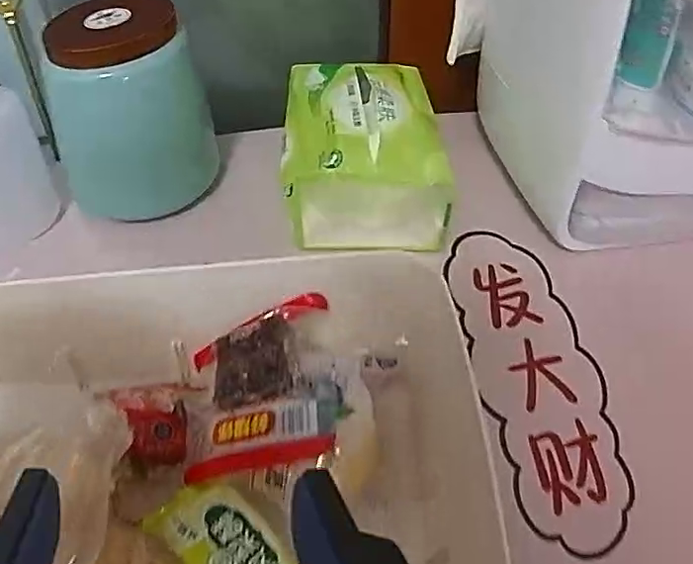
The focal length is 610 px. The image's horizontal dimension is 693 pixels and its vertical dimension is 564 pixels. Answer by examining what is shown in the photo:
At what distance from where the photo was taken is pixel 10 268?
375 millimetres

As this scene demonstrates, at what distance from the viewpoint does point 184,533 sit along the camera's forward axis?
24.0 centimetres

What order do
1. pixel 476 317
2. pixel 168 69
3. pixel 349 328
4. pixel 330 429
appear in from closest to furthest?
pixel 330 429 < pixel 349 328 < pixel 168 69 < pixel 476 317

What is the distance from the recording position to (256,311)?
0.290 meters

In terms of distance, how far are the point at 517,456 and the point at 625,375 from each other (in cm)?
9.8

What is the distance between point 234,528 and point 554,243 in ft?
0.962

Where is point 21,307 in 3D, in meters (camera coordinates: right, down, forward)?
(-0.157, 0.011, 0.264)

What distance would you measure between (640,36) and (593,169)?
0.397 ft

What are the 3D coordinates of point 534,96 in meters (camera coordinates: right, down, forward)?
(0.127, -0.118, 0.368)

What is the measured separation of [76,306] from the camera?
0.885ft

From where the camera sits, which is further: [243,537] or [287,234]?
[287,234]

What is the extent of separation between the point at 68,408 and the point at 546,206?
0.327m

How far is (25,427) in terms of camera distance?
294 millimetres

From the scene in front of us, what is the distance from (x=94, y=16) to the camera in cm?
33.5

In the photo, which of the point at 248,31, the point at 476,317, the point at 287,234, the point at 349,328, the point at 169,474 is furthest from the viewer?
the point at 248,31

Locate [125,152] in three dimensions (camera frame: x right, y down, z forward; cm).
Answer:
(-13.7, -8.4, 35.9)

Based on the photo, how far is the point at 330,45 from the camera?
48.5 cm

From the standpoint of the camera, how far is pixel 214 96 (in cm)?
48.8

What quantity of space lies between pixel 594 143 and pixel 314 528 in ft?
0.969

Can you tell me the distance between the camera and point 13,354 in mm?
289

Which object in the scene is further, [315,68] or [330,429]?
[315,68]

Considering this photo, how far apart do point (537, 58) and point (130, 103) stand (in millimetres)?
253
